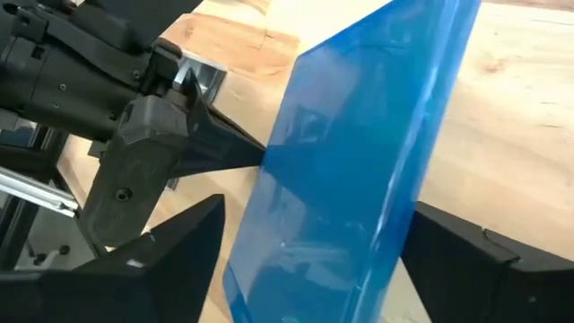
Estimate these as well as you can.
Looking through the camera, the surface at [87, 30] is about 0.14 meters away.
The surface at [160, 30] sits 0.15 meters from the camera.
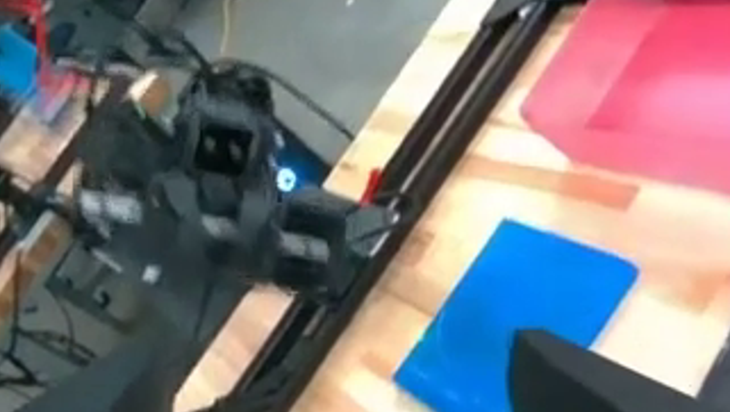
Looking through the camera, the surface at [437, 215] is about 0.73 meters away.
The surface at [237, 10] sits 4.09 meters from the camera.
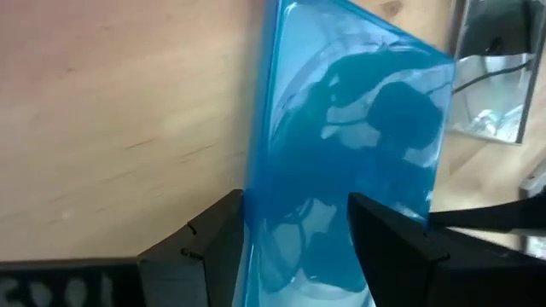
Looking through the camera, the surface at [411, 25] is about 0.16 meters away.
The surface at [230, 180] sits 0.12 meters from the camera.
